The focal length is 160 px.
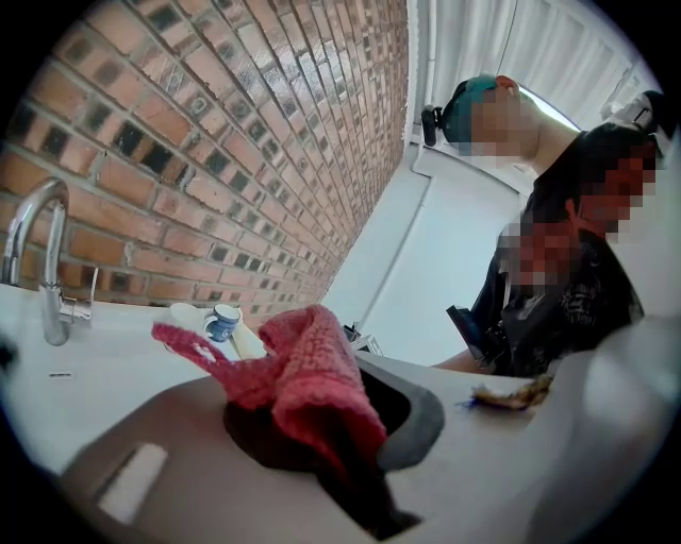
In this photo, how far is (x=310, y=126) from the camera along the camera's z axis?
408mm

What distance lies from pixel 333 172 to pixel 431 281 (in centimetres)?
107.5

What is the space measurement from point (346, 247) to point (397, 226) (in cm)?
50.2

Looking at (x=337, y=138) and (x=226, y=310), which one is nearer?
(x=226, y=310)

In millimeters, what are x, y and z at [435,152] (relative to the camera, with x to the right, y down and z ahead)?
(1011, -1307, 1400)

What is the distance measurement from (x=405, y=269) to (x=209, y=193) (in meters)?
1.290

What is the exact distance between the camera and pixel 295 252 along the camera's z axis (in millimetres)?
699

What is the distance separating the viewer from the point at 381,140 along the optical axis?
85.7 centimetres

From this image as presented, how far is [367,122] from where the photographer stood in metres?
0.637

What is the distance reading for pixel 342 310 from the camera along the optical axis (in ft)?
4.328

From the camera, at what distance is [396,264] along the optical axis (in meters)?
1.276

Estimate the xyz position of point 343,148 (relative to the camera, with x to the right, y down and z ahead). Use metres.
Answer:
(-0.004, -0.536, 0.605)

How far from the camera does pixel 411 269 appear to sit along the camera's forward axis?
1.260 m

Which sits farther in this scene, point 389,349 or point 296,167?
point 389,349

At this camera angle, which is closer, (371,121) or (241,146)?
(241,146)

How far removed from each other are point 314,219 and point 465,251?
1.265 meters

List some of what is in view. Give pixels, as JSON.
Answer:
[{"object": "red knitted cloth", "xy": [316, 375]}]

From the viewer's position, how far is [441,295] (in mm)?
1173
